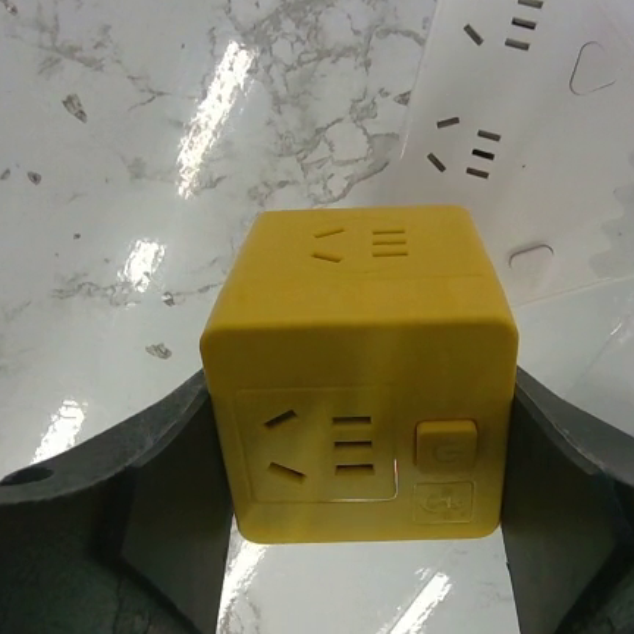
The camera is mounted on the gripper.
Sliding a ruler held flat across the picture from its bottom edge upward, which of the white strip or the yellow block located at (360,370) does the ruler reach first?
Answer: the yellow block
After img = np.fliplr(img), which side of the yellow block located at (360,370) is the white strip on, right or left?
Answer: left
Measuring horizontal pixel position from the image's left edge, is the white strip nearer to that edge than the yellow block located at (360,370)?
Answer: no
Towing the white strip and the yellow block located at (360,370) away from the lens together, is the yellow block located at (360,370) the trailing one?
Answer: yes
